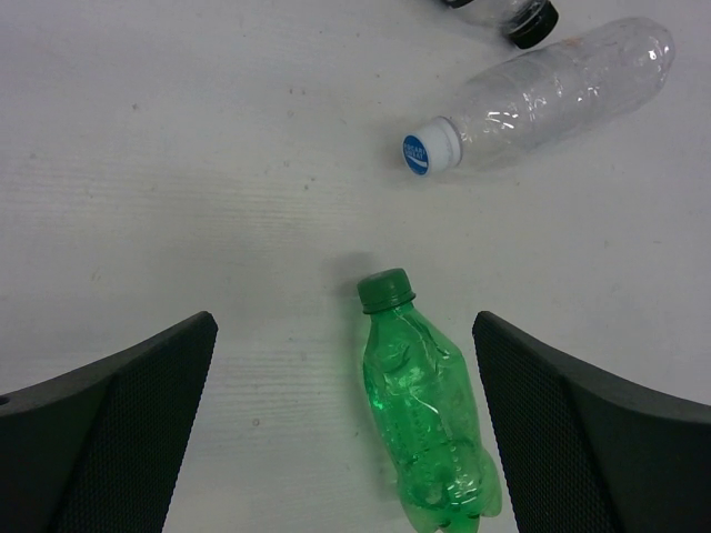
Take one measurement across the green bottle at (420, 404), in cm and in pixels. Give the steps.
Real size ≈ 6.0 cm
Edge pixels: (374, 418), (471, 390)
Apparent size = √((471 − 374)² + (418 − 390)²) = 101 px
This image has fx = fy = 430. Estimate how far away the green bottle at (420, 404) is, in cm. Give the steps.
Depth = focal length × real size / apparent size = 430 × 6.0 / 101 = 25.5 cm
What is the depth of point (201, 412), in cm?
24.4
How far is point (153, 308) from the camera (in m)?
0.234
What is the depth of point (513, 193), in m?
0.320
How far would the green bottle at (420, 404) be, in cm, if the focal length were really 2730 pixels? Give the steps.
Depth = focal length × real size / apparent size = 2730 × 6.0 / 101 = 162.2 cm
